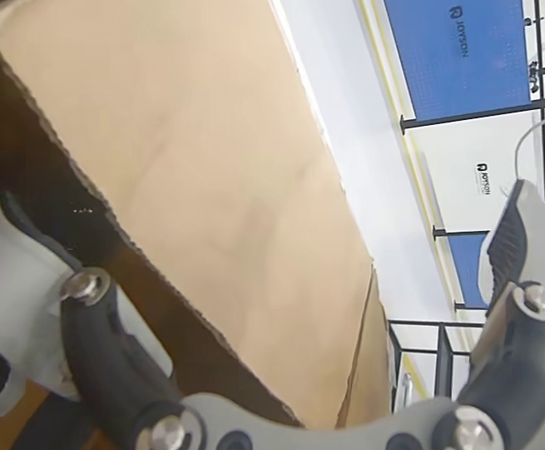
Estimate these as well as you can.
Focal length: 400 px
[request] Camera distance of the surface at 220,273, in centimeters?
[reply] About 13.6 cm
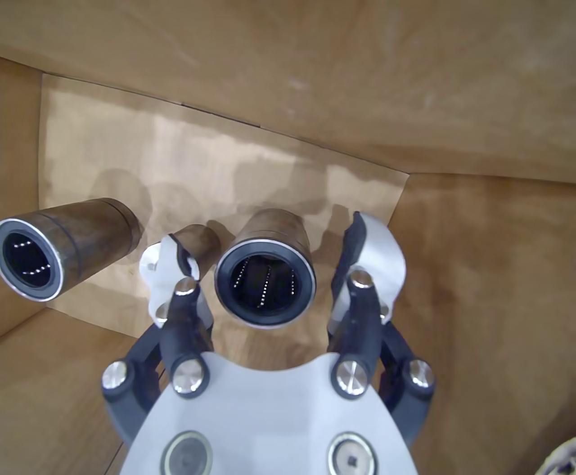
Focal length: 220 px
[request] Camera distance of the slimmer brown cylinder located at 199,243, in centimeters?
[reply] About 14.5 cm
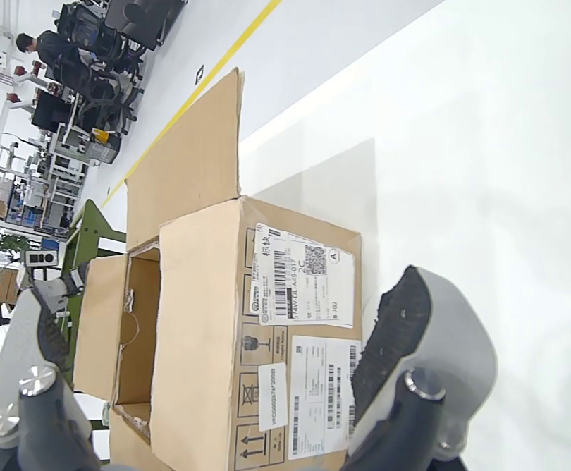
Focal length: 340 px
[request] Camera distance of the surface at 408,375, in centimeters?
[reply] About 7.4 cm
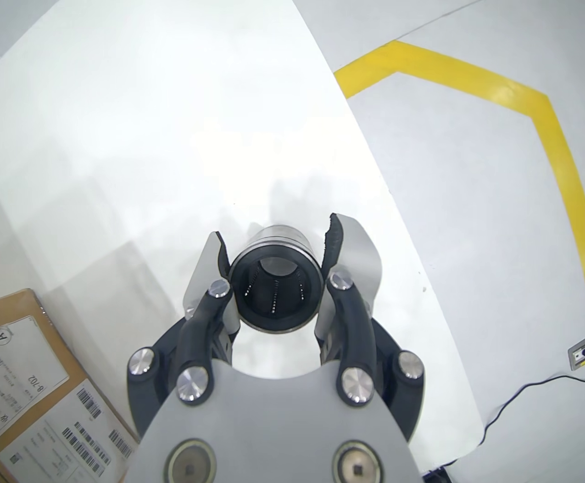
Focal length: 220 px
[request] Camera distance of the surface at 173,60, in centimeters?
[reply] About 15.4 cm
